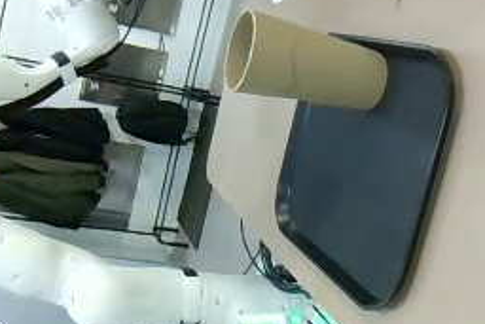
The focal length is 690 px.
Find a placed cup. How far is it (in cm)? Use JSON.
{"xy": [285, 59], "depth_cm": 66.0}
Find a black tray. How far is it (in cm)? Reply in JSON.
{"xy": [360, 169], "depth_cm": 74.5}
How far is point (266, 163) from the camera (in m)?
1.03
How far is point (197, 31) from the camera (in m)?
4.45
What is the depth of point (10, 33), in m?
4.06
